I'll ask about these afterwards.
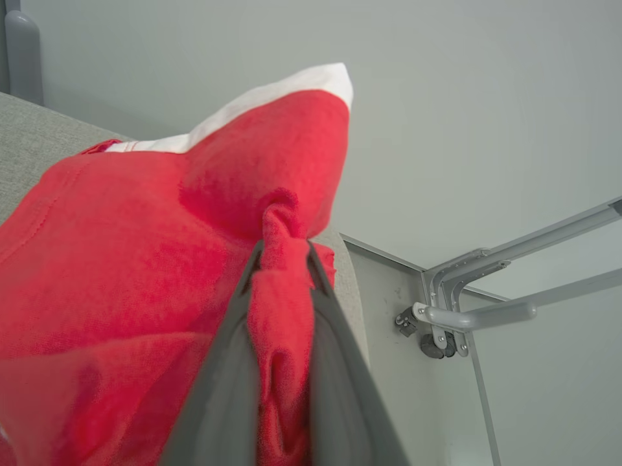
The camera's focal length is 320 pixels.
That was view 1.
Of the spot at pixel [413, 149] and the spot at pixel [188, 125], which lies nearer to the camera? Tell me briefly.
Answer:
Closer: the spot at pixel [188, 125]
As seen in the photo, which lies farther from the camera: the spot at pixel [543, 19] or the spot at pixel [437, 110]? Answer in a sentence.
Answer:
The spot at pixel [437, 110] is deeper.
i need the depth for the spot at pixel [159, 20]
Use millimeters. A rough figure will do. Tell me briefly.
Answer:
About 381 millimetres from the camera.
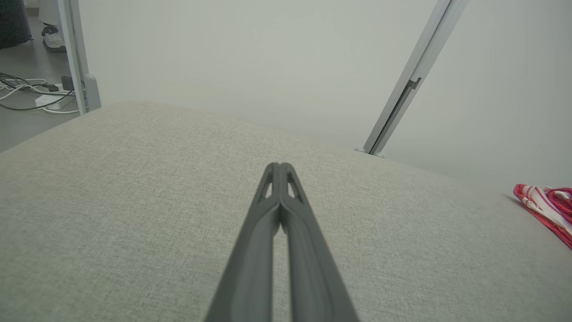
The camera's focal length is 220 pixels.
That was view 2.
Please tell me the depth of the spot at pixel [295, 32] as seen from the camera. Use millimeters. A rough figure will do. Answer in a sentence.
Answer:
Its depth is about 603 millimetres.
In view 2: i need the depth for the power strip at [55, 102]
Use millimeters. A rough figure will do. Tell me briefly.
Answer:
Approximately 973 millimetres.
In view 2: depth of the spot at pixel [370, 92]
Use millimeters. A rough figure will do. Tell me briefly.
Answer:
Maybe 663 millimetres.
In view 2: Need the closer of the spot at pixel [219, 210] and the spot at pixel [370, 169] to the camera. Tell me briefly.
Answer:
Closer: the spot at pixel [219, 210]
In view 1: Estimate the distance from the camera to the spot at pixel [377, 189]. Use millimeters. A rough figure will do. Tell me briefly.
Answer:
Depth: 695 millimetres.
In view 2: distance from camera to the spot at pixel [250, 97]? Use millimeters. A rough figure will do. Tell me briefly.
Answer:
Roughly 718 millimetres.
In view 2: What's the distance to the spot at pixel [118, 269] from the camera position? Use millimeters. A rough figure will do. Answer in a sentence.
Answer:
I'd estimate 168 millimetres.
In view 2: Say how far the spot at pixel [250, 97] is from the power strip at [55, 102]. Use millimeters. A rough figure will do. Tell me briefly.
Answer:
Close to 993 millimetres.
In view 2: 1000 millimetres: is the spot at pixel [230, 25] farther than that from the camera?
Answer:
No
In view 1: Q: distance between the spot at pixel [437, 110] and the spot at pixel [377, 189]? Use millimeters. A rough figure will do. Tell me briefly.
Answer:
roughly 206 millimetres
